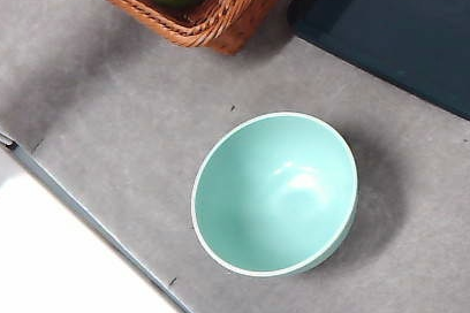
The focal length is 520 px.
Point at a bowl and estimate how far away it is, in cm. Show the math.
Location: (274, 193)
Edges: (274, 113), (274, 275)
Size in pixels = 275 - 113 = 162 px
Real size ≈ 11.7 cm
Distance = focal length · real size / size in pixels = 520 · 11.7 / 162 = 37.6 cm
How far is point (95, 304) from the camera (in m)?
0.437
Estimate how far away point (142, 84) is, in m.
0.500
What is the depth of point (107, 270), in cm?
44.4
